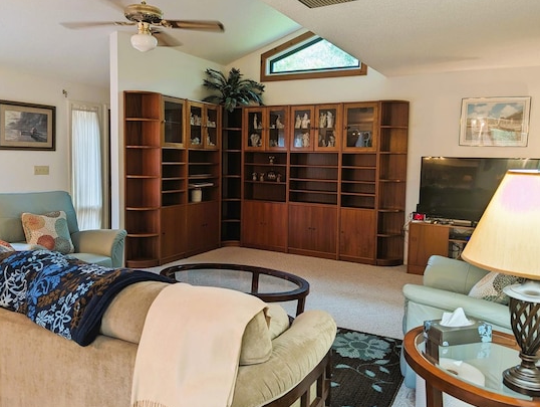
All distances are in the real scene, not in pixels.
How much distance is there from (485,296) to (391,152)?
11.1 ft

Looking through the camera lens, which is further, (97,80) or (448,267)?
(97,80)

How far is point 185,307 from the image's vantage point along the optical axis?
1314 millimetres

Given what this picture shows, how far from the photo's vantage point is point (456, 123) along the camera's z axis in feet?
17.5

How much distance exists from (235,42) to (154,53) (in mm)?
1175

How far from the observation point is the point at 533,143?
4.96 meters

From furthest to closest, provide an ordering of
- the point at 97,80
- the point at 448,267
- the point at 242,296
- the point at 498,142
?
the point at 97,80
the point at 498,142
the point at 448,267
the point at 242,296

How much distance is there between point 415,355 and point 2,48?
520 cm

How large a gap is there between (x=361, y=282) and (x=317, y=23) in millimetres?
2737

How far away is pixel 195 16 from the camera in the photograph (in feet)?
16.2

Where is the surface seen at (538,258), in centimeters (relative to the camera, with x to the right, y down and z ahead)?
(86, 18, 143)

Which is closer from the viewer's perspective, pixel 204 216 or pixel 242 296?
pixel 242 296

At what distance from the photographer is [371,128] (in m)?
5.62

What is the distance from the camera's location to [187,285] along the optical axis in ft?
4.67

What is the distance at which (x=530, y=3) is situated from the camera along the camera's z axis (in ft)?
9.54

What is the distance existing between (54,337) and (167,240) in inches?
160

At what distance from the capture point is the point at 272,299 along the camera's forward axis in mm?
2880

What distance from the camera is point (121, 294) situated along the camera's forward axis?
1448 mm

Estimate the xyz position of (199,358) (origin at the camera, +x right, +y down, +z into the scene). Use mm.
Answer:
(-197, 430, 1252)

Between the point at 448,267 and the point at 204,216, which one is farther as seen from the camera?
the point at 204,216

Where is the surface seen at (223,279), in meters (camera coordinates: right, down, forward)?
(-0.37, 0.61, 3.60)

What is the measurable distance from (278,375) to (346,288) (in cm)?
340

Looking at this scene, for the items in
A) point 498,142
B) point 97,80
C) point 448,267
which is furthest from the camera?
point 97,80
